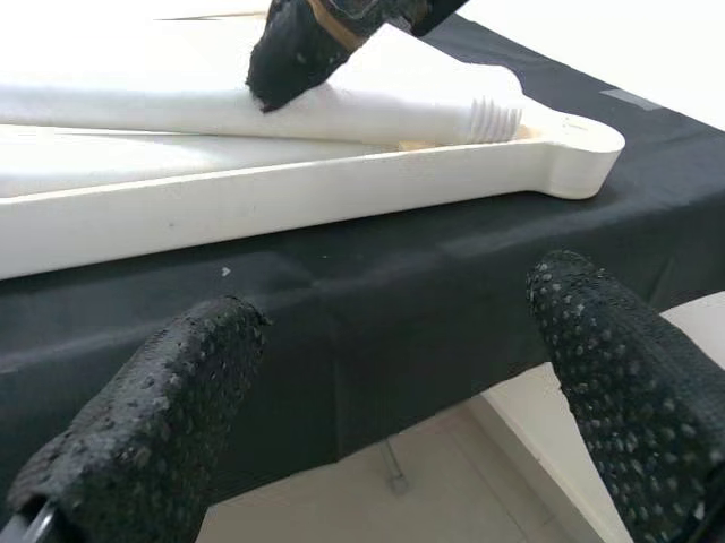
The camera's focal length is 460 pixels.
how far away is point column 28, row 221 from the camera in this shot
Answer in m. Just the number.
0.155
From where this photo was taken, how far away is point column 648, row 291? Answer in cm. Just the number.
28.7
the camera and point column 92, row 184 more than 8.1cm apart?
yes
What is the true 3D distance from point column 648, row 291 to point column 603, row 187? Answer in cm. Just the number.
7.4
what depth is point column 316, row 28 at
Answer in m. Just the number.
0.151
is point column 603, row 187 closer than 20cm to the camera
no
